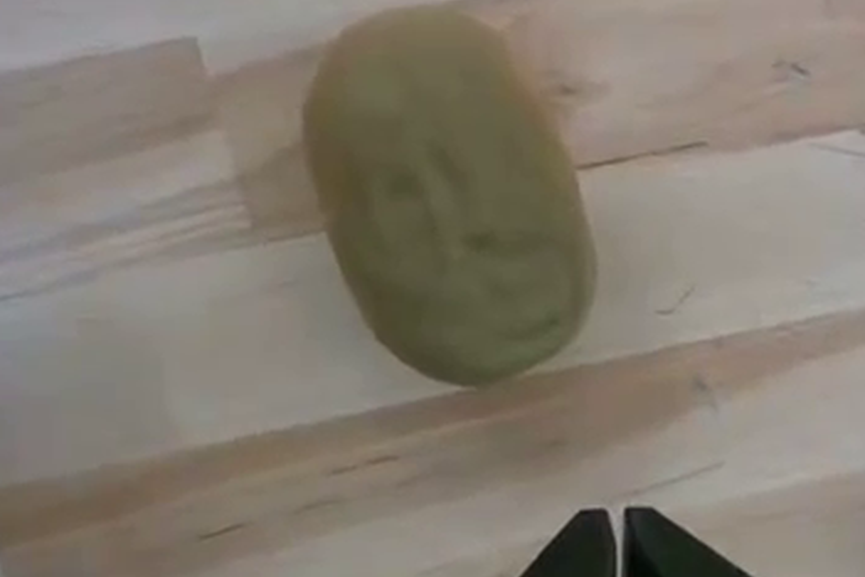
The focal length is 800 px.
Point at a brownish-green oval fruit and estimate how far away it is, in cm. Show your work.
Location: (449, 193)
Endpoints: (328, 239), (566, 150)
Size in pixels = sqrt((566 - 328)**2 + (239 - 150)**2) = 254 px
True size ~ 4.6 cm
Depth = focal length * true size / size in pixels = 800 * 4.6 / 254 = 14.5 cm
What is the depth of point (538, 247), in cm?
14.2
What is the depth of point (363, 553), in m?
0.208
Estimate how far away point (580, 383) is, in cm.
19.9
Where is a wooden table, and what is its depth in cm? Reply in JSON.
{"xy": [863, 168], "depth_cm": 18.8}
